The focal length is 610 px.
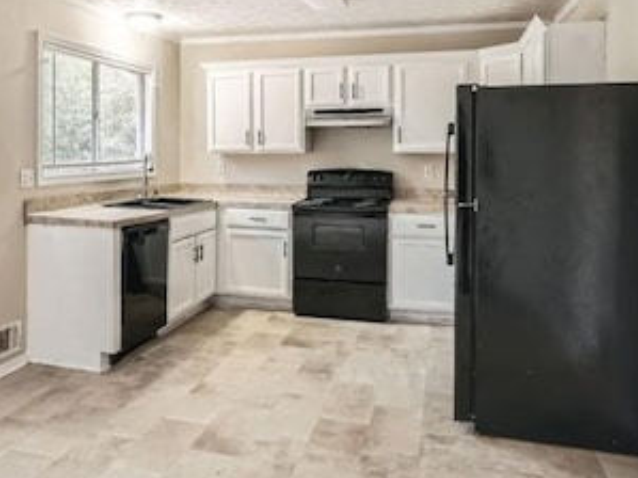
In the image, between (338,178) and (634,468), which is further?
(338,178)

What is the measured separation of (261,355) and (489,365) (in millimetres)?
1647

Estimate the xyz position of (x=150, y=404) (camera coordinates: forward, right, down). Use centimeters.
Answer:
(339, -93, 88)

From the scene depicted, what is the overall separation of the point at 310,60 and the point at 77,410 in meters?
3.38

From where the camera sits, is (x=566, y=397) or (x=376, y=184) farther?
(x=376, y=184)

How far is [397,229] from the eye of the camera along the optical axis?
500 cm

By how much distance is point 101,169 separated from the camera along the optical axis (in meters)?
4.60

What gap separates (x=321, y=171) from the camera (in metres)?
5.50

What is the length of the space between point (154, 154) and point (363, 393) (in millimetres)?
2938

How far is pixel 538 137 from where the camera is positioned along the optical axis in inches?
115

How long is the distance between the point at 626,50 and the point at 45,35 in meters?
3.43

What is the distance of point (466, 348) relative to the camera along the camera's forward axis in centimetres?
327

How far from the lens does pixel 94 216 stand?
12.5ft

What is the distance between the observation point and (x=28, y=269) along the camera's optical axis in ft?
12.5

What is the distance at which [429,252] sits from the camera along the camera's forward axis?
498 cm

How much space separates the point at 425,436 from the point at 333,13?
3.10 metres

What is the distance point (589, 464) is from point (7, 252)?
10.7 ft

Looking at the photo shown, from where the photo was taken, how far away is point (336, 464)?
113 inches

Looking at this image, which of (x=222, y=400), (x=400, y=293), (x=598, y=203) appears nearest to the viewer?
(x=598, y=203)

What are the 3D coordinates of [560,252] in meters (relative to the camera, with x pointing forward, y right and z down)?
(2.97, 1.09, 0.04)

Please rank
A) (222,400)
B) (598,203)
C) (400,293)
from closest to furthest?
(598,203) < (222,400) < (400,293)

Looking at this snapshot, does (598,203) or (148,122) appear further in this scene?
(148,122)

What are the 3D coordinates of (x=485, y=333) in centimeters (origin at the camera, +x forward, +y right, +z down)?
(311, 77, 43)
